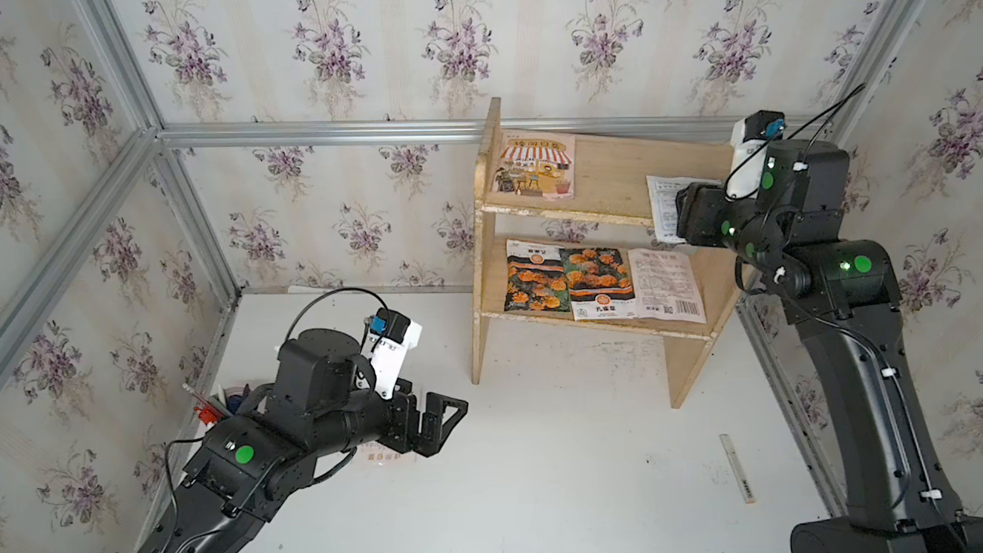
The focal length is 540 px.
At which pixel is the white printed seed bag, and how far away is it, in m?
(665, 287), 0.931 m
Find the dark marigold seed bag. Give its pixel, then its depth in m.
(538, 278), 0.942 m
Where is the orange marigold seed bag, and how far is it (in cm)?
(599, 281), 94.6 cm
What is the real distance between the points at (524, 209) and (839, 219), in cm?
36.5
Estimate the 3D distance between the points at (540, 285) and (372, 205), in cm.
41.3
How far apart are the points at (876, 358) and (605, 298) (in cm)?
49.4
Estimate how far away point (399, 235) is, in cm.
116.1
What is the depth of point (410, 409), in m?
0.566
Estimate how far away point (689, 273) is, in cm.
96.1
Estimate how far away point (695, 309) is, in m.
0.902
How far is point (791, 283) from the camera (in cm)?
46.8
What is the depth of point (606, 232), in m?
1.177
